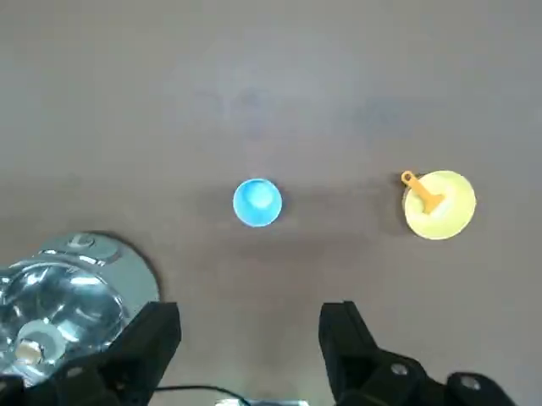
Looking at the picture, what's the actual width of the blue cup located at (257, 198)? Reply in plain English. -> The physical width of the blue cup located at (257, 198) comes out to 8.2 cm.
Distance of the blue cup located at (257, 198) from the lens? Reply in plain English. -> The camera's distance to the blue cup located at (257, 198) comes out to 59.3 cm.
